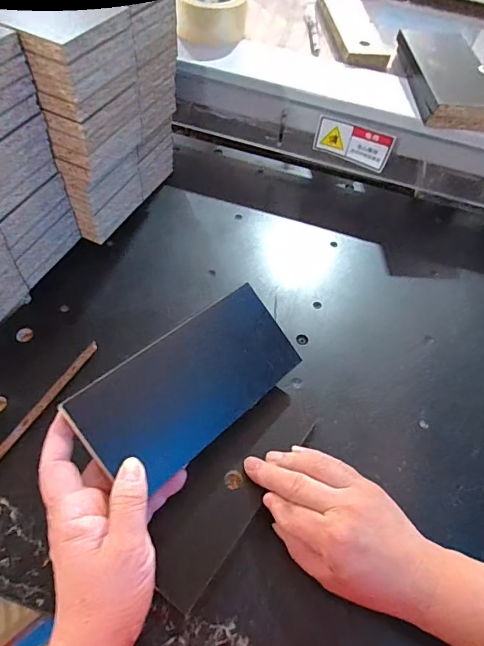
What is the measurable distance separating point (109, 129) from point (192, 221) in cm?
16.6

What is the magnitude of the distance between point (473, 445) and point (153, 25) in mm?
518

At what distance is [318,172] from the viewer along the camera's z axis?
620 mm

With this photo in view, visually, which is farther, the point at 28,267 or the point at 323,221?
the point at 323,221

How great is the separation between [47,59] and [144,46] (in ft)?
0.379

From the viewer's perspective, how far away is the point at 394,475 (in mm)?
393

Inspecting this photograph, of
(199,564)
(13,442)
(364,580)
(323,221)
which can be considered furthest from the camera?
(323,221)

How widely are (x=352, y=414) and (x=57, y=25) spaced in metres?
0.425

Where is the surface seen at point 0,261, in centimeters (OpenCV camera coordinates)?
(-22.5, -5.7, 40.3)

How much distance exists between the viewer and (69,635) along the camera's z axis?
0.807 ft

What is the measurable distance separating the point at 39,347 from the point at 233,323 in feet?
0.683

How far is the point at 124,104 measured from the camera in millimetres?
427

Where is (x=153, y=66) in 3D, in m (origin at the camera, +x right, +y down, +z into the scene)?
(-0.093, -0.270, 0.455)

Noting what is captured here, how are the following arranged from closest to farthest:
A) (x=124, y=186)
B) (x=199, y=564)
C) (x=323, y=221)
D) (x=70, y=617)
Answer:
(x=70, y=617) < (x=199, y=564) < (x=124, y=186) < (x=323, y=221)

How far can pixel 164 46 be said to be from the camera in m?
0.460

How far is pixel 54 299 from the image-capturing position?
1.560ft

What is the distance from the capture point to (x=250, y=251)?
54.3cm

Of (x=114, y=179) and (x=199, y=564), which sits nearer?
(x=199, y=564)

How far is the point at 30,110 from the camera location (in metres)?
0.376

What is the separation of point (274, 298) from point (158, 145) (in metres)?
0.248

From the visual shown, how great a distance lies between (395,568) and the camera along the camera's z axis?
29.5 cm

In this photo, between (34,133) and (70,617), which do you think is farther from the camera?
(34,133)

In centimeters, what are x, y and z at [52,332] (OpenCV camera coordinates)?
(-19.8, 1.0, 45.2)
